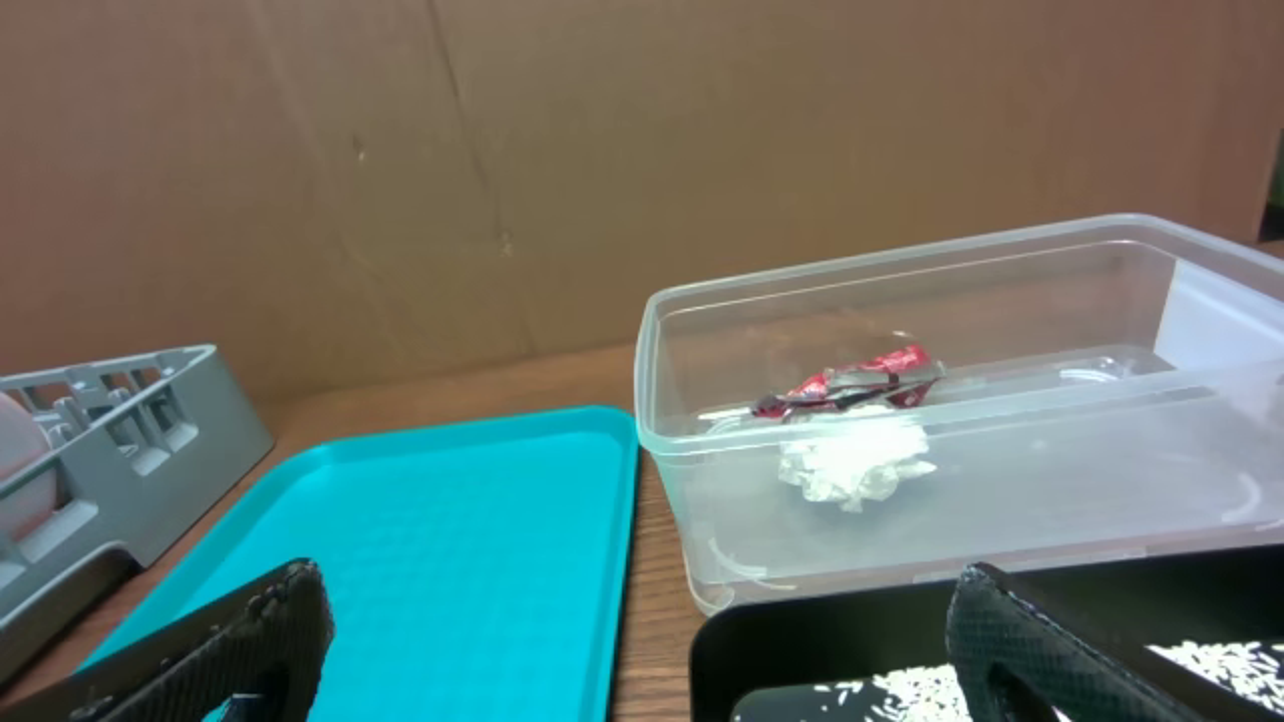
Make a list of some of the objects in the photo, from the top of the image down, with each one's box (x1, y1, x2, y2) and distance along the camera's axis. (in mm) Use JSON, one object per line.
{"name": "clear plastic container", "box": [634, 215, 1284, 614], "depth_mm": 253}
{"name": "red snack wrapper", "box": [750, 343, 943, 419], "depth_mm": 395}
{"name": "gray dish rack", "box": [0, 345, 273, 684], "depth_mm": 477}
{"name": "crumpled white paper", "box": [778, 405, 937, 513], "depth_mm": 276}
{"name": "blue tray", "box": [94, 407, 638, 720], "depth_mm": 385}
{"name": "black tray", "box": [690, 546, 1284, 722], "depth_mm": 251}

